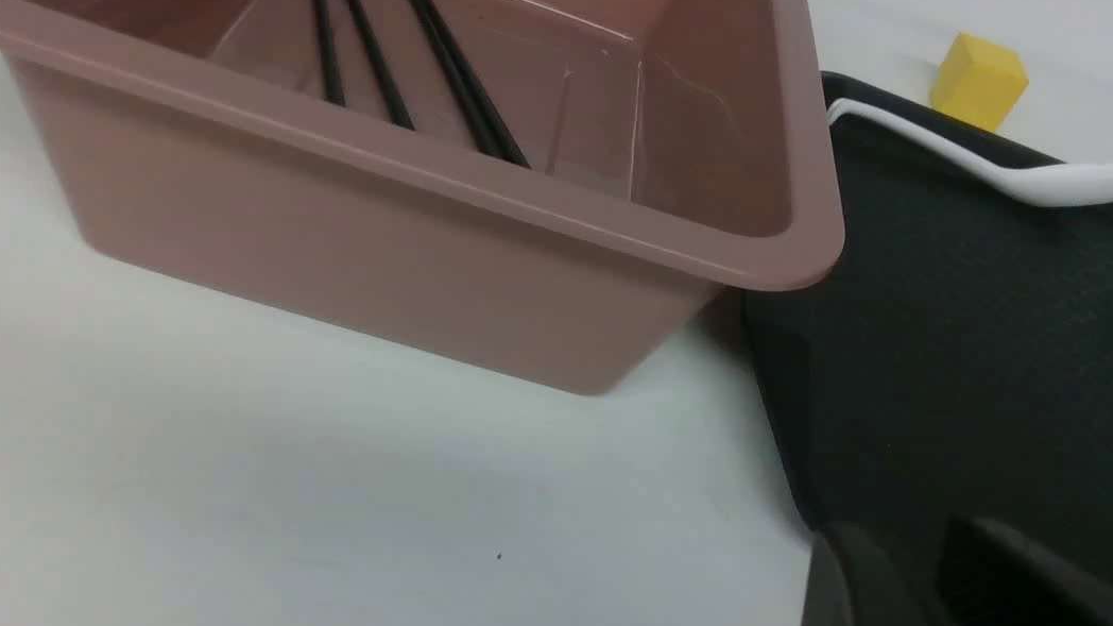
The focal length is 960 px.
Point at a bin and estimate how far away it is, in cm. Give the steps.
Location: (387, 247)
Opposite edges: (56, 176), (836, 176)
Span in the image = 836 − 56 = 780 px
True span ≈ 20.6 cm
Distance from the camera = focal length × true span ÷ span in the image = 960 × 20.6 ÷ 780 = 25.4 cm
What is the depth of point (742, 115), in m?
0.32
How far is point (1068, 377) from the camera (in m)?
0.39
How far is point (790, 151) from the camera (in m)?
0.27
